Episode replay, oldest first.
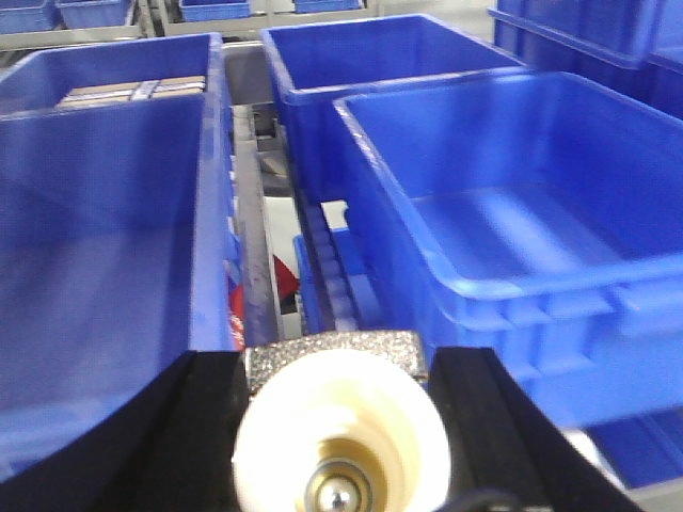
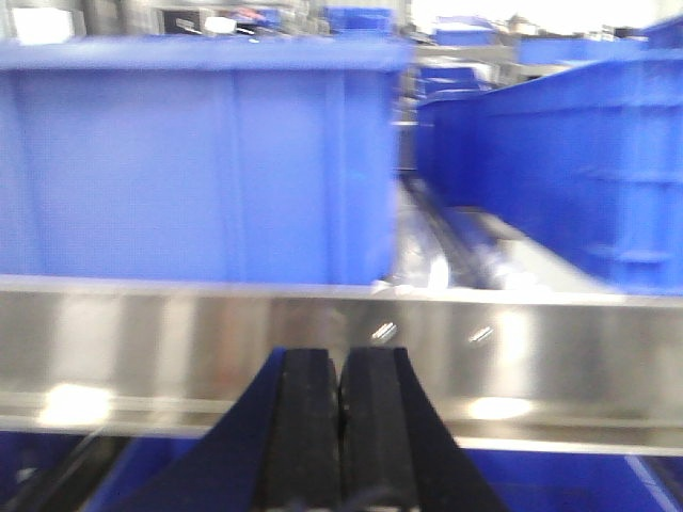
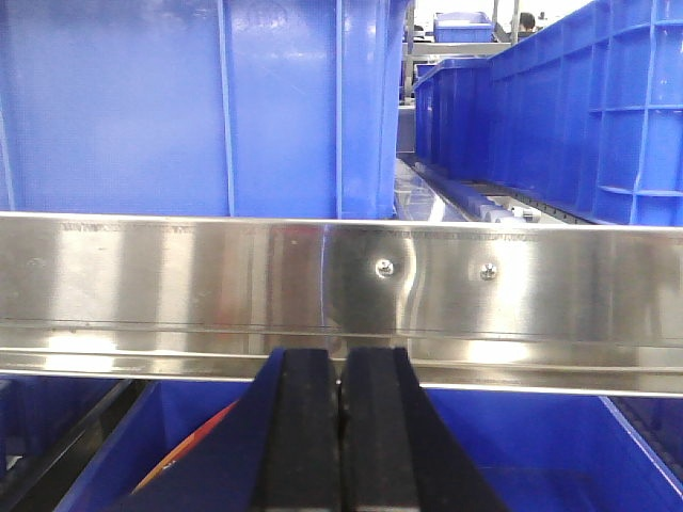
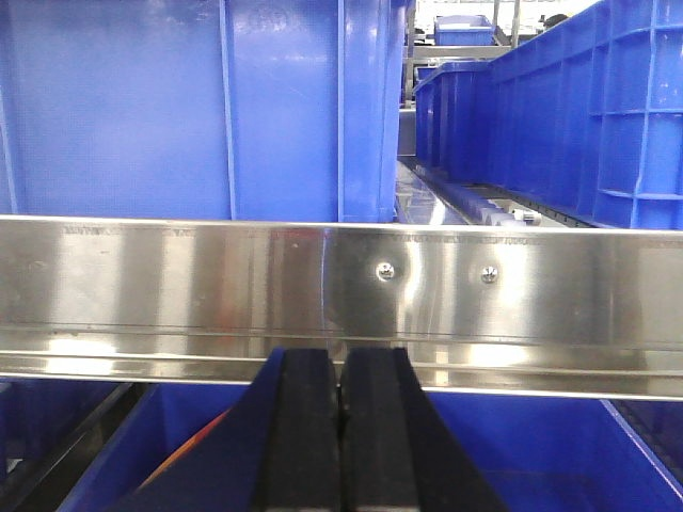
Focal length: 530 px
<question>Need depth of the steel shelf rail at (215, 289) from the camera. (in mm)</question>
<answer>301</answer>
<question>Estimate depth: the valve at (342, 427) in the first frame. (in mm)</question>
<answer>113</answer>
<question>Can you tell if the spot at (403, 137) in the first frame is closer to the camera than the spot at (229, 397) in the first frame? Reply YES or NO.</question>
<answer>NO</answer>
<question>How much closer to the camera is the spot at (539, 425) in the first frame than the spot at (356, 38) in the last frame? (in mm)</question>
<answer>201</answer>
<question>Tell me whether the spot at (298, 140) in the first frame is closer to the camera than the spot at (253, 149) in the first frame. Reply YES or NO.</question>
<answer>YES</answer>
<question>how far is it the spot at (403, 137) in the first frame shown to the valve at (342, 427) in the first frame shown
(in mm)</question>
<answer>626</answer>
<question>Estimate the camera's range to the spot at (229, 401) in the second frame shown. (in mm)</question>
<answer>325</answer>
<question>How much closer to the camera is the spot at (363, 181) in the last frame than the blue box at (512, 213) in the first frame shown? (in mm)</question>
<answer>407</answer>
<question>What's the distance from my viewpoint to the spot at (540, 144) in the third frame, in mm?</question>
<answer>522</answer>
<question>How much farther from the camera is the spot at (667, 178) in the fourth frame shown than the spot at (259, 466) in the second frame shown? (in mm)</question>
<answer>262</answer>
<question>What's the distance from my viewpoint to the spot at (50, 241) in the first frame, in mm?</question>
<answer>692</answer>
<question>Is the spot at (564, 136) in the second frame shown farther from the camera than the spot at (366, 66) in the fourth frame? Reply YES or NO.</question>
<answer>YES</answer>
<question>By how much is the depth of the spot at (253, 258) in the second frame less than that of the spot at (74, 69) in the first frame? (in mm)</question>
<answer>675</answer>
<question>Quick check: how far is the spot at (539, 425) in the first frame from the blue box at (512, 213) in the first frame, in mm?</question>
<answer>667</answer>
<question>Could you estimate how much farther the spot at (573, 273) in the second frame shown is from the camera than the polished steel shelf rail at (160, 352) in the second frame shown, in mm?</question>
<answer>111</answer>
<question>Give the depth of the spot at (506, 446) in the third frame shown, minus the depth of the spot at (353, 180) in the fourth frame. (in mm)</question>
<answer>608</answer>
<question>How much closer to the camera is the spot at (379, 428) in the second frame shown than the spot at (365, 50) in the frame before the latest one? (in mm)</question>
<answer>202</answer>
